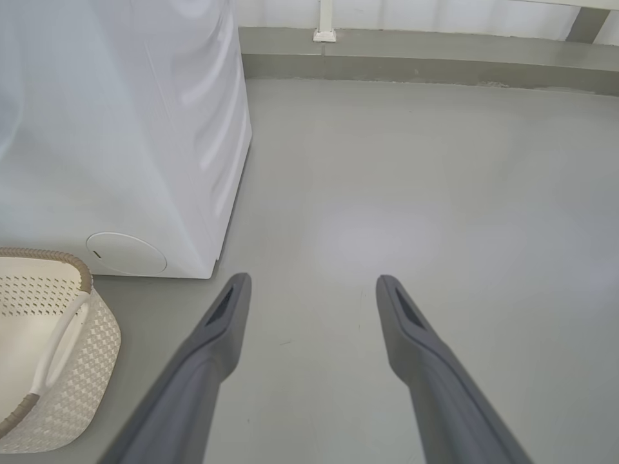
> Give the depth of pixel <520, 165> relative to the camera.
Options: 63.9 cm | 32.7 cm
63.9 cm
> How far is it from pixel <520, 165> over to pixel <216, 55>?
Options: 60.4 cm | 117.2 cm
60.4 cm
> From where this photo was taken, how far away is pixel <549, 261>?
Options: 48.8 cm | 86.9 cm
48.8 cm
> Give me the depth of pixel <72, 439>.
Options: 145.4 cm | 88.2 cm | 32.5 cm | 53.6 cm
32.5 cm
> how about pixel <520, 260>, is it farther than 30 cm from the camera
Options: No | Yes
Yes
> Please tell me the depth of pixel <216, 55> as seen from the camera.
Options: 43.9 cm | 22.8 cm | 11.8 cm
43.9 cm
